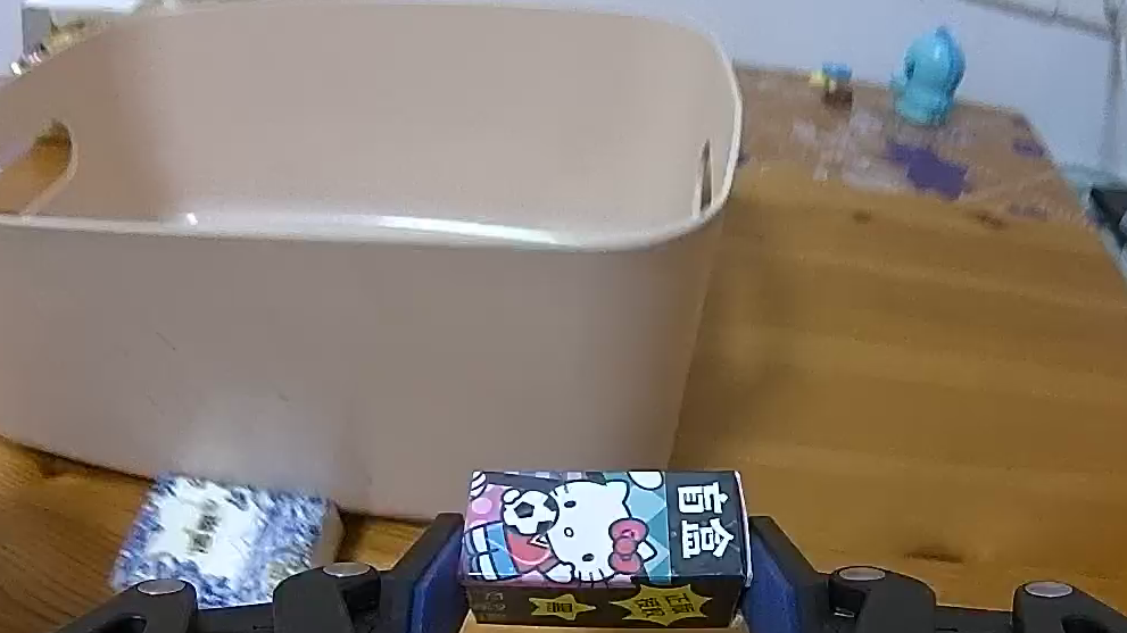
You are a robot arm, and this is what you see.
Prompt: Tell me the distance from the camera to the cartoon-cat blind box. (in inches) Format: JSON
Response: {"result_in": 5}

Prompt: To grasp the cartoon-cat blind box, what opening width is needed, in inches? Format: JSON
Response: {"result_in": 1}

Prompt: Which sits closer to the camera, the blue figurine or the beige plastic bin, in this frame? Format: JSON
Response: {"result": "beige plastic bin"}

